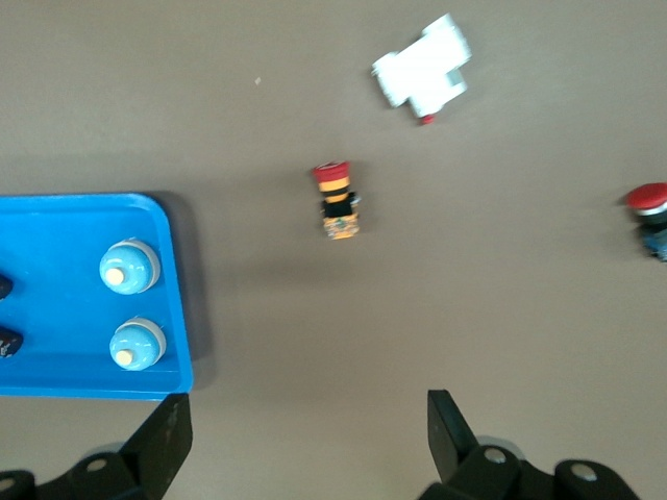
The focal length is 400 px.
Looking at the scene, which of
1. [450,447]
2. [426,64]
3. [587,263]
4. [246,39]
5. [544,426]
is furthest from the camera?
[544,426]

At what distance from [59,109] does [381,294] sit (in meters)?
0.418

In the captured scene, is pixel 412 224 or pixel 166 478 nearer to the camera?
pixel 166 478

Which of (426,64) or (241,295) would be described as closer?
(426,64)

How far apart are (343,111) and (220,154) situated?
5.60 inches

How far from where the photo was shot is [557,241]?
1.419 feet

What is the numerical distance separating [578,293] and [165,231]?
46.4 cm

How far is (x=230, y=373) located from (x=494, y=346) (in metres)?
0.332

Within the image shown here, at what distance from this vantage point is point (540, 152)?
408 mm

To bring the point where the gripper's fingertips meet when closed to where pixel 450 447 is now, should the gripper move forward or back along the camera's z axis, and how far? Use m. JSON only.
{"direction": "back", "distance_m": 0.046}

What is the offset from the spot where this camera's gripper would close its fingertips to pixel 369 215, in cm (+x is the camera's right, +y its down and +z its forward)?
(4.8, -10.0, 28.2)

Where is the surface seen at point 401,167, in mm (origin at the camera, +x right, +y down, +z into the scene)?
(70, -89, 427)

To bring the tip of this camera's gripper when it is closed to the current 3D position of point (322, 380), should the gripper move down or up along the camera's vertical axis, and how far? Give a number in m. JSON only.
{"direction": "down", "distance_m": 0.105}

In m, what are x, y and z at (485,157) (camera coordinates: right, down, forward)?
(0.154, -0.097, 0.415)

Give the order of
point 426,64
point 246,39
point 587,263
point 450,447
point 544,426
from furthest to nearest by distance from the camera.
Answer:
point 544,426, point 587,263, point 246,39, point 426,64, point 450,447

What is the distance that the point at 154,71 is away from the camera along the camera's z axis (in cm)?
42.3

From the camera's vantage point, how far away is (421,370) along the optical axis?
1.624 ft

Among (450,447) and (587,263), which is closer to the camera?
(450,447)

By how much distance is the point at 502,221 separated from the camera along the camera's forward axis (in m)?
0.432

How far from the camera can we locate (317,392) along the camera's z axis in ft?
1.705

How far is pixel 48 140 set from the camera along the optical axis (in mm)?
458

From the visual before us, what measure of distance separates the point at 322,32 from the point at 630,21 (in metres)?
0.284

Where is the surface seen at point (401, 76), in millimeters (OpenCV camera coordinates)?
(61, -161, 370)

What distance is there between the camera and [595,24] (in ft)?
1.216

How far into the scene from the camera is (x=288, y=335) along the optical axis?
1.639 feet

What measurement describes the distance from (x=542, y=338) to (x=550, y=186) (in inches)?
6.93

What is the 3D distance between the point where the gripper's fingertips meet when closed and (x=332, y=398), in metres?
0.379
